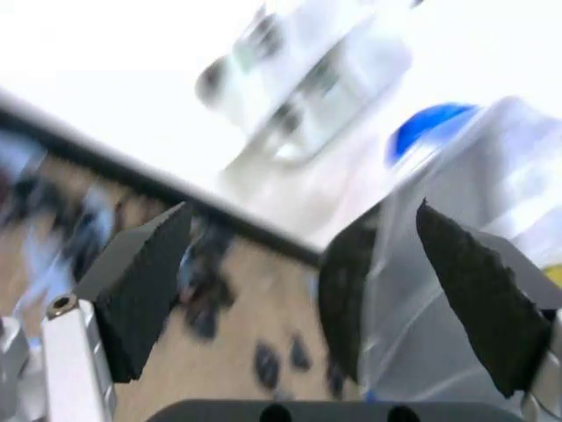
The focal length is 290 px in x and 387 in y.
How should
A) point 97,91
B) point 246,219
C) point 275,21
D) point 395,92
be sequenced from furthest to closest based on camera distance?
point 246,219 > point 395,92 > point 97,91 > point 275,21

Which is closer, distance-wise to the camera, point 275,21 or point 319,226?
point 275,21

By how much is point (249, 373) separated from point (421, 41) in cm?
46.2

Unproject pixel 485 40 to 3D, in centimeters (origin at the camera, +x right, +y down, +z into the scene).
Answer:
(30.0, -19.0, 41.3)

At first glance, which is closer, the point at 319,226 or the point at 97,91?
the point at 97,91

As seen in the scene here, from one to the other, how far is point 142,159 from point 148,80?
0.107 meters

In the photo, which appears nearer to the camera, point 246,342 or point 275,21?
point 275,21

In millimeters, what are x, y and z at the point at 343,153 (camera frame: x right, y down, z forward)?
(113, -79, 503)

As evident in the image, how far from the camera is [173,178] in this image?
18.25 inches

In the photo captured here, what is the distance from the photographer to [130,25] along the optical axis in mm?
312

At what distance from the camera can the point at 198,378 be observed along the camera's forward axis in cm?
41.5

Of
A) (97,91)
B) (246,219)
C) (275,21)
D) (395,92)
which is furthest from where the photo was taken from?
(246,219)

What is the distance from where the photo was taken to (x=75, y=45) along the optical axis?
1.029 feet

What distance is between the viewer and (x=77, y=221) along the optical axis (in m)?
0.375

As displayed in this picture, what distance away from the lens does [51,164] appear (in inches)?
15.11

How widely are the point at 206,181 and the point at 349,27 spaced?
0.284m

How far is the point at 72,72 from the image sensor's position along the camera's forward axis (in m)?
0.331

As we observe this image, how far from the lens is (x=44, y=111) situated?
35.2 centimetres

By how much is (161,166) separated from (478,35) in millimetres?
492

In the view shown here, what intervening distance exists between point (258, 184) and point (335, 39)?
233mm

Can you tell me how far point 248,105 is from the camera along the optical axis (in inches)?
12.85

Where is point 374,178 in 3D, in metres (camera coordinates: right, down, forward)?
(0.188, -0.051, 0.566)

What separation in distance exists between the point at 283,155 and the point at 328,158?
0.094m
